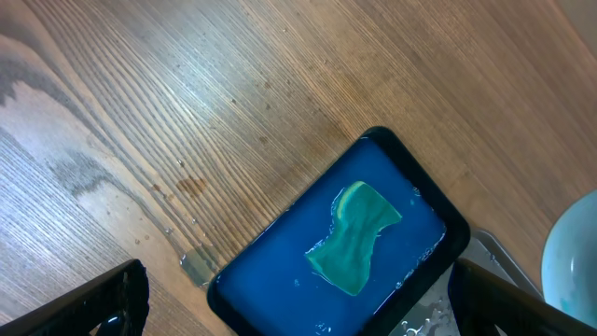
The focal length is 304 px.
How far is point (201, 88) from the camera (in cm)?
34.2
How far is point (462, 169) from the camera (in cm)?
40.3
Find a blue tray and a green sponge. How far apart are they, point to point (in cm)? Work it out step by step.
Blue tray: pixel (385, 137), depth: about 35.5 cm
Green sponge: pixel (355, 233), depth: about 34.6 cm
Offset across the image: about 11.6 cm
Depth offset = 35.5 - 34.6 = 0.9 cm
Straight-line distance = sqrt(offset across the image^2 + depth offset^2) = sqrt(11.6^2 + 0.9^2) = 11.6 cm
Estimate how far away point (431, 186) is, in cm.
35.8
